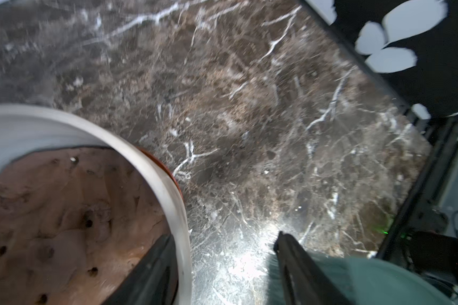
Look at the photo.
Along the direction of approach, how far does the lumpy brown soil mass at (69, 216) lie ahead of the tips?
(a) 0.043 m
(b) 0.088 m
(a) 0.043 m
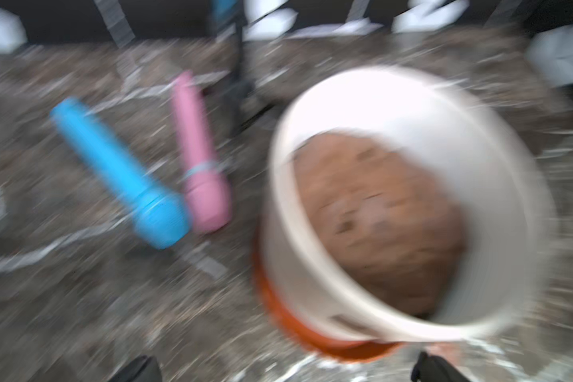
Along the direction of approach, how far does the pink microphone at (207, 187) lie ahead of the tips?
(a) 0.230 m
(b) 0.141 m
(a) 0.230 m
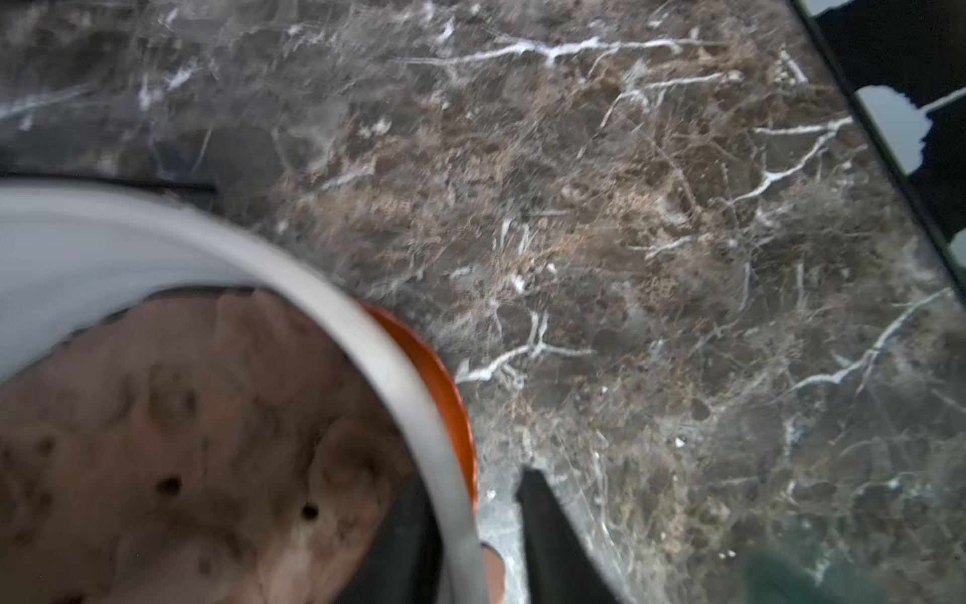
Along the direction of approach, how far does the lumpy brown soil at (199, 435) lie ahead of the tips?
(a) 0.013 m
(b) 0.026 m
(b) 0.026 m
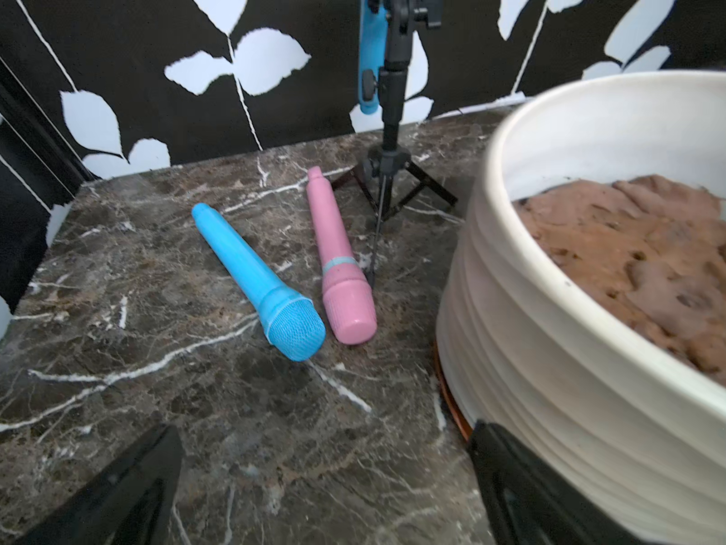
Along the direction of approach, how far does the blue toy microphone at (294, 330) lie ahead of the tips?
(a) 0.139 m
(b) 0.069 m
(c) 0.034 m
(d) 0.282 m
(a) 0.139 m
